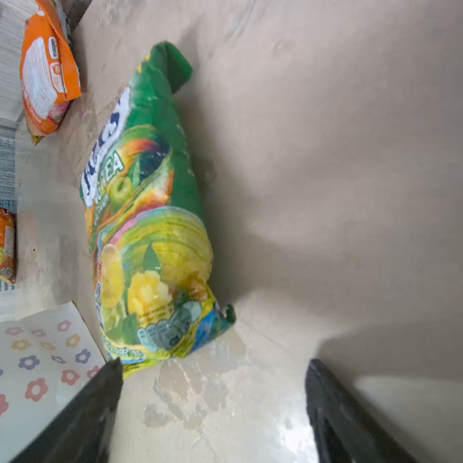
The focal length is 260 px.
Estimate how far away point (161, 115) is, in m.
0.122
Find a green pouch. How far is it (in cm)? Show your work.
Pixel: (151, 224)
Edge pixels: (126, 87), (173, 357)
Size in the image = √((173 − 126)² + (357 − 87)²) = 274 px
Real size ≈ 12.3 cm
Distance from the camera = focal length × real size ÷ size in the image = 260 × 12.3 ÷ 274 = 11.7 cm
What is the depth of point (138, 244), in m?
0.114
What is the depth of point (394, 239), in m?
0.079
